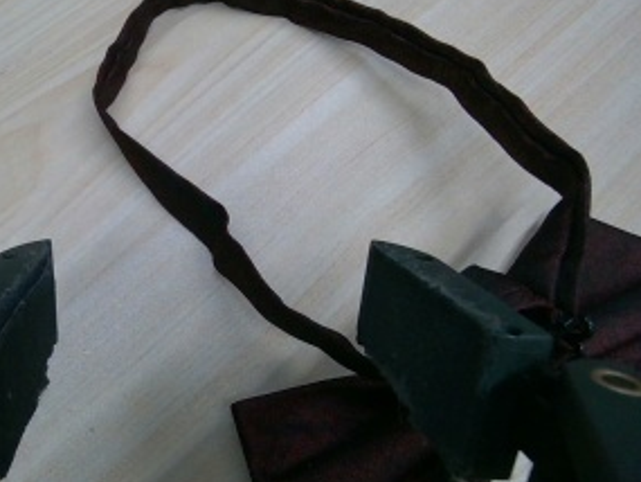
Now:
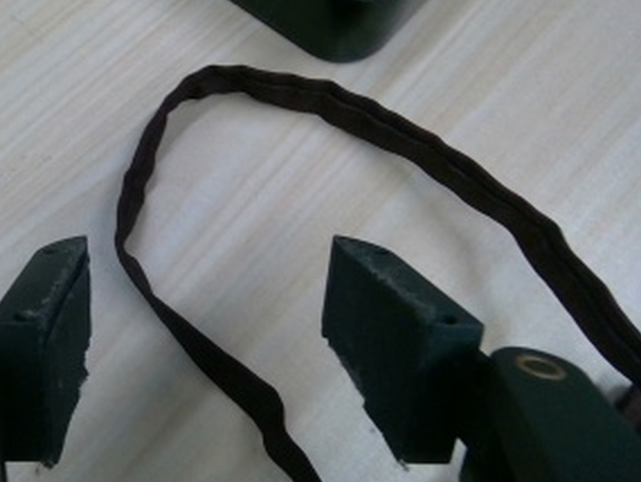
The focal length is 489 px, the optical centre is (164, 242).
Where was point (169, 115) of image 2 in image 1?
[155, 19]
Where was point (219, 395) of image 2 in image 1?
[178, 226]
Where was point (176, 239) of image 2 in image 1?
[152, 108]
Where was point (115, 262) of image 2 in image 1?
[99, 123]
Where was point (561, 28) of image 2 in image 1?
out of view
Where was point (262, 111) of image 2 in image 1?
[236, 16]
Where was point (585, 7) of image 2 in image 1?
out of view
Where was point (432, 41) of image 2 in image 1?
out of view
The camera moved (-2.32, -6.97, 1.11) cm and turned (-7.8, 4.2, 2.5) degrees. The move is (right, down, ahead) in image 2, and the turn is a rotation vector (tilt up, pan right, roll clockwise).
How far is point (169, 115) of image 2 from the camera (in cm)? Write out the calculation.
Match in image 1: (155, 19)
Lens distortion: small
Corrected for the turn = (155, 19) rotated by (7.8, -4.2, -2.5) degrees = (105, -67)
Shift in y = -67 − 115 = -182 px
Pixels from centre = -67 − 242 = -309 px
Depth = (focal length × move down − pixels from centre × move ahead) ÷ shift = (489 × (-6.97) − (-309) × 1.11) ÷ (-182) = (-3408.33 − (-342.99)) ÷ (-182) = -3065.34 ÷ (-182) = 16.8 cm
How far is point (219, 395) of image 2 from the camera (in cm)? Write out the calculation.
Match in image 1: (178, 226)
Lens distortion: small
Corrected for the turn = (178, 226) rotated by (7.8, -4.2, -2.5) degrees = (140, 159)
Shift in y = 159 − 395 = -236 px
Pixels from centre = 159 − 242 = -83 px
Depth = (focal length × move down − pixels from centre × move ahead) ÷ shift = (489 × (-6.97) − (-83) × 1.11) ÷ (-236) = (-3408.33 − (-92.13)) ÷ (-236) = -3316.2 ÷ (-236) = 14.1 cm
